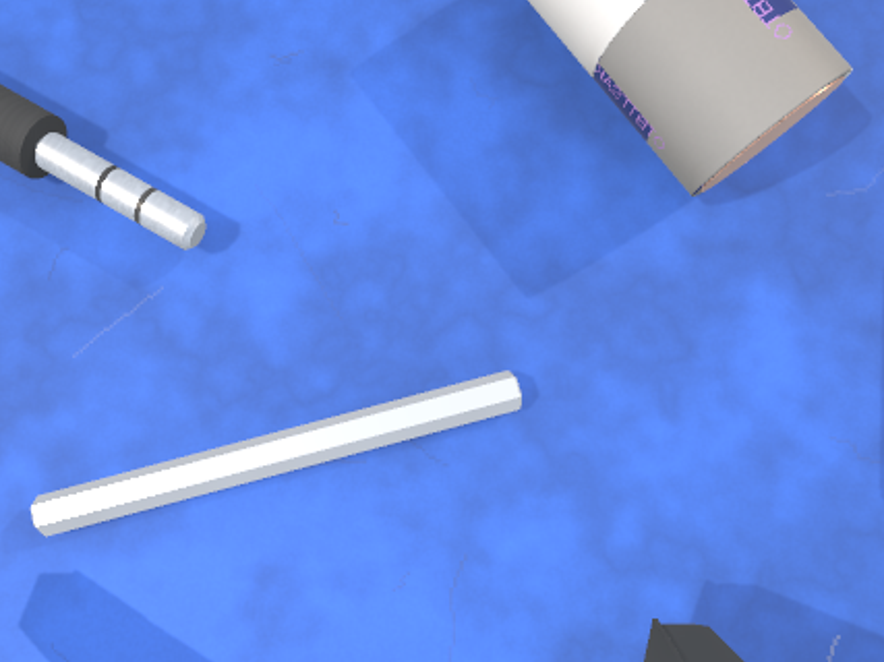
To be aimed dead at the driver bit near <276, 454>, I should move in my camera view up.
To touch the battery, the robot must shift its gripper 2.2 inches right, 3.0 inches up and 1.5 inches forward.
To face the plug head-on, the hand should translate 1.6 inches left and 2.4 inches up.
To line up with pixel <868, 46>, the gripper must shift right.
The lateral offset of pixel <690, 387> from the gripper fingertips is 2.6 inches right.
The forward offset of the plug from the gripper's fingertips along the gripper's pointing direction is 1.8 inches.
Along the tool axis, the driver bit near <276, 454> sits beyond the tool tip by 1.0 inches.
